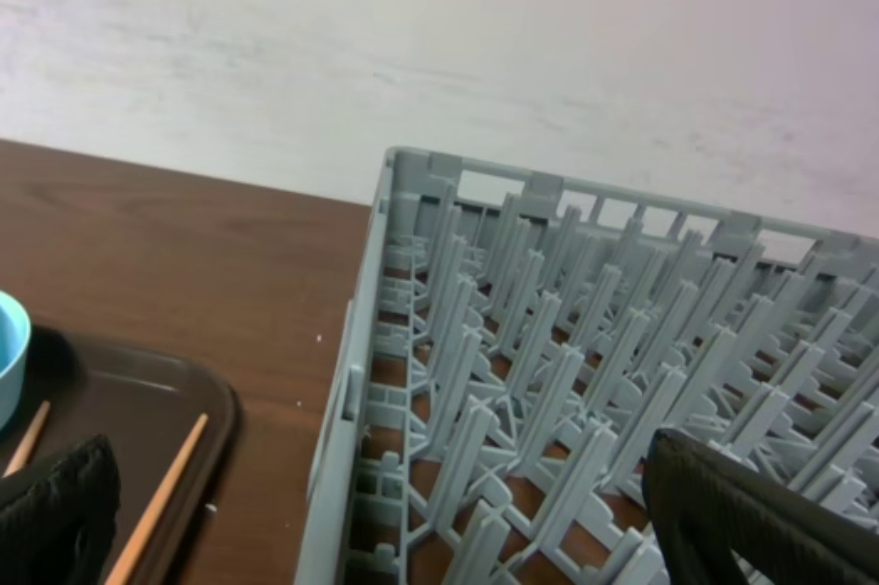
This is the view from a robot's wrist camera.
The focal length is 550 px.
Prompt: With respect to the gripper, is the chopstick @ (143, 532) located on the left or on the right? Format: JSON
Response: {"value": "left"}

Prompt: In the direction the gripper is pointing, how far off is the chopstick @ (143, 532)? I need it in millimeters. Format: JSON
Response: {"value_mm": 102}

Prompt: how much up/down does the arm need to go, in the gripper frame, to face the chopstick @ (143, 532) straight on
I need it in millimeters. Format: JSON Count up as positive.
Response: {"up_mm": -133}

